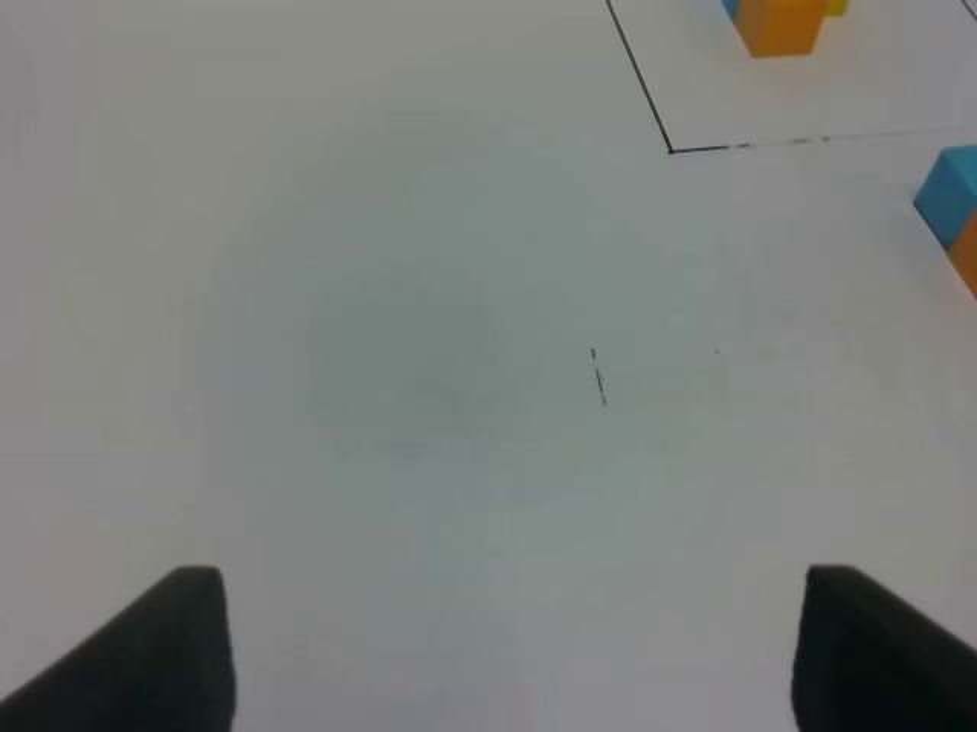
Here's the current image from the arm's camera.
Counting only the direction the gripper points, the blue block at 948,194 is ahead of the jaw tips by 37.9 cm.
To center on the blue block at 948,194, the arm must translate right.
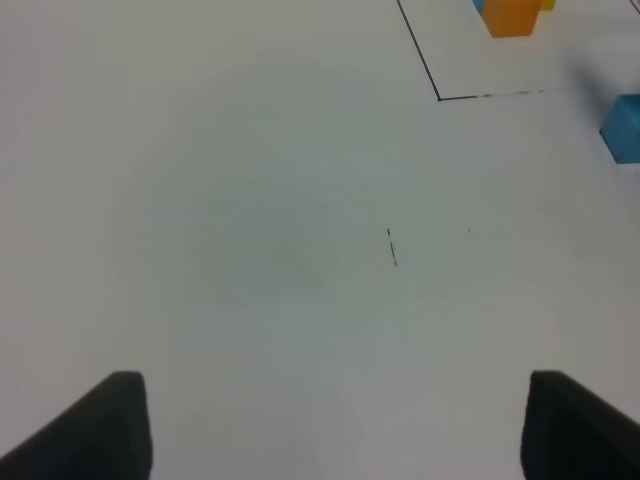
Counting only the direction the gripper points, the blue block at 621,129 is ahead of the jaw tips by 37.9 cm.
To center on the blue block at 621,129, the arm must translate right.
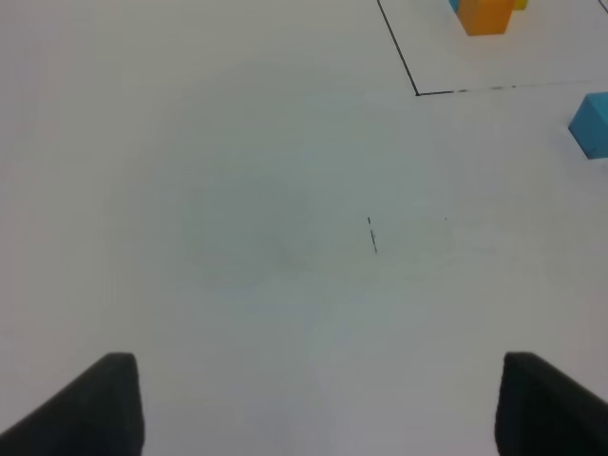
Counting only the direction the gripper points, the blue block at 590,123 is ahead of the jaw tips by 37.9 cm.
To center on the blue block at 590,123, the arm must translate right.
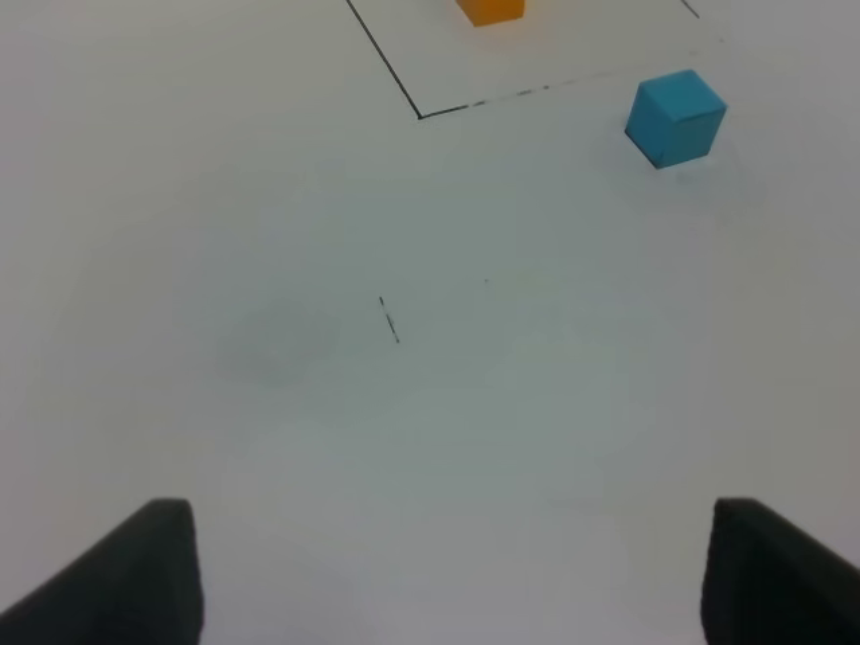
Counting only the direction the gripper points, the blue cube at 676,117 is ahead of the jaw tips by 39.5 cm.
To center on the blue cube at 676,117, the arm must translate right.
